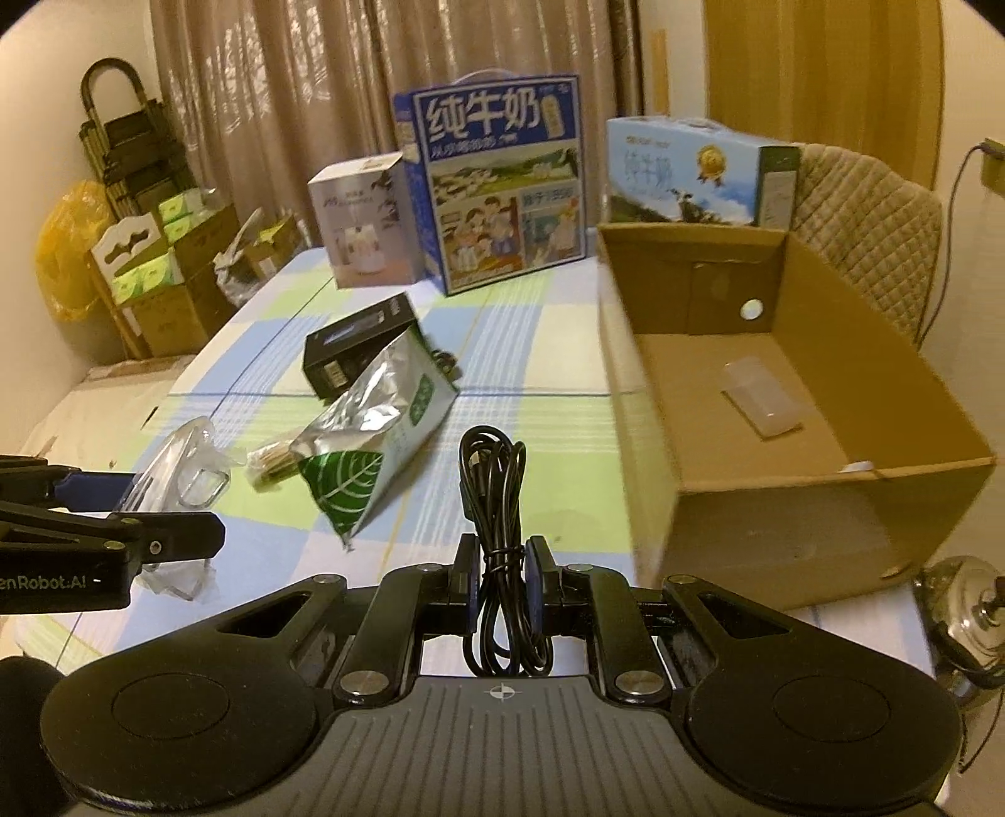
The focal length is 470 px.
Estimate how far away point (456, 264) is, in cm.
58.0
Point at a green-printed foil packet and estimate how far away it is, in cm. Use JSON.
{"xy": [364, 438], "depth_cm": 33.7}
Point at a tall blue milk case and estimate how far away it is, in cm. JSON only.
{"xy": [494, 154], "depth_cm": 50.3}
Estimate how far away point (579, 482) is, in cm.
35.8
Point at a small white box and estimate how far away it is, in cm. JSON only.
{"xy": [361, 200], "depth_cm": 56.3}
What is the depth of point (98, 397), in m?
1.12
